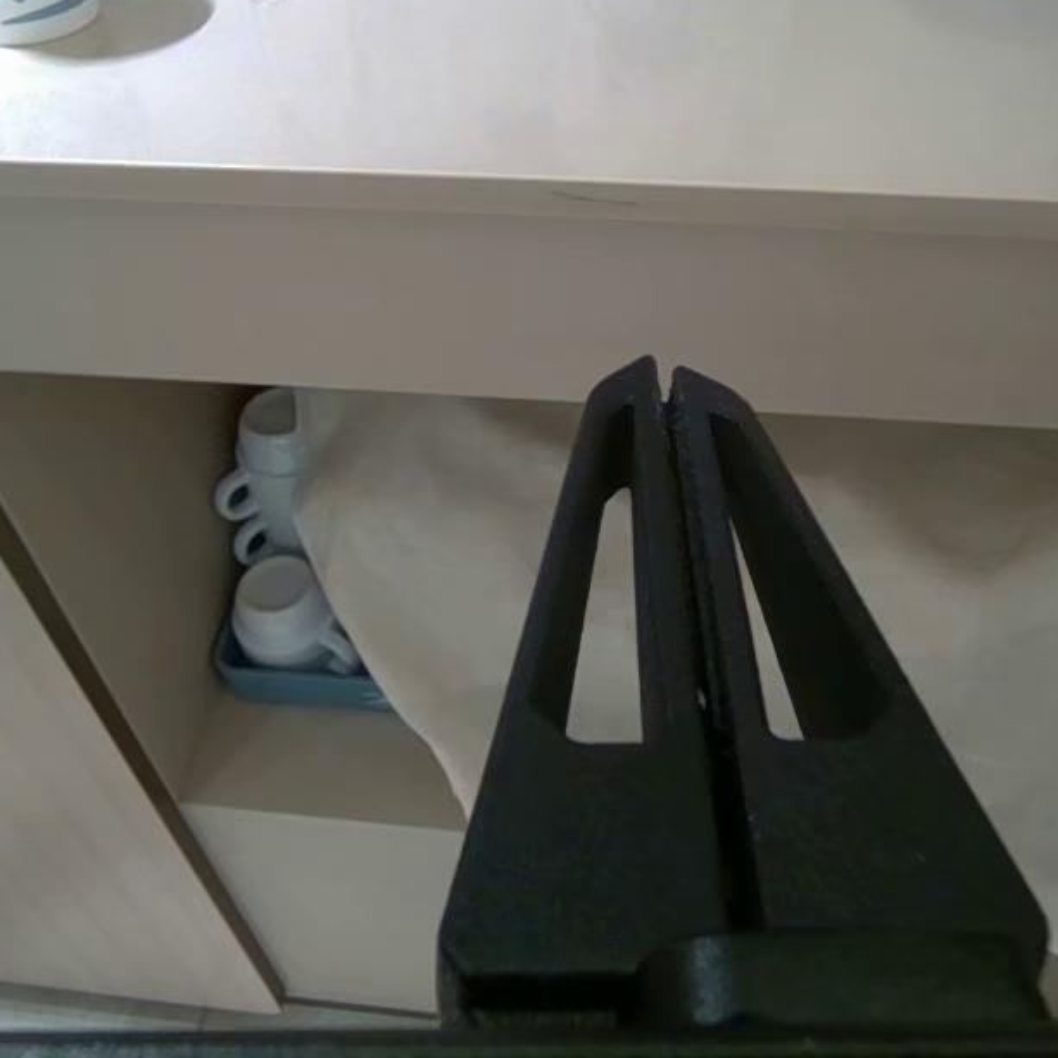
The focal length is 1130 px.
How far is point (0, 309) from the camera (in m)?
0.444
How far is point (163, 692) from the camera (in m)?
0.711
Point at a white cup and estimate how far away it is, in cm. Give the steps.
Location: (285, 629)
Edge pixels: (254, 567), (308, 669)
Span in the image = √((308 - 254)² + (669 - 567)²) = 115 px
Physical span ≈ 7.9 cm
Depth = focal length × physical span / span in the image = 1130 × 7.9 / 115 = 77.6 cm
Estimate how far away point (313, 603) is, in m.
0.762
